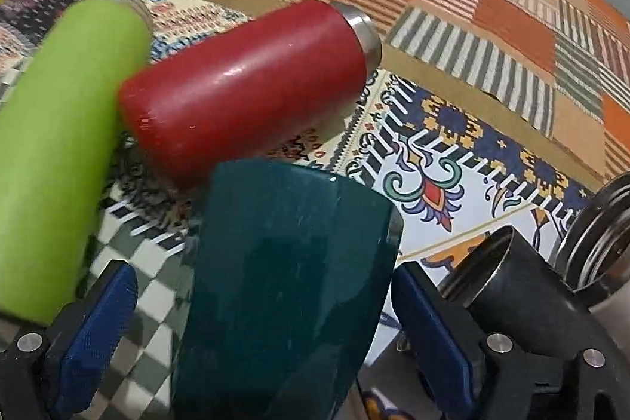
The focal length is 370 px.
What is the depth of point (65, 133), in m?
0.14
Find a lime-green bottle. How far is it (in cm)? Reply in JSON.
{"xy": [39, 158], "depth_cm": 12.4}
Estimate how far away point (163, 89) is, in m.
0.14
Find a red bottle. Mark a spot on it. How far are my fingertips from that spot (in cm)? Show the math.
Where the fingertips would meet: at (264, 274), depth ≈ 12.9 cm
Red bottle: at (243, 86), depth ≈ 14.5 cm
Forward = object depth − fingertip depth = 14.5 − 12.9 = 1.6 cm
Right of the fingertips ≈ -0.8 cm
Down from the fingertips ≈ -7.1 cm
Distance = √(forward² + right² + down²) = √(1.6² + (-0.8)² + (-7.1)²) = 7.3 cm
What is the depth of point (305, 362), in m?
0.09
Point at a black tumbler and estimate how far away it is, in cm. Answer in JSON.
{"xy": [512, 278], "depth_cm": 9.0}
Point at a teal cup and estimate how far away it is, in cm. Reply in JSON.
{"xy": [283, 314], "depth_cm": 8.8}
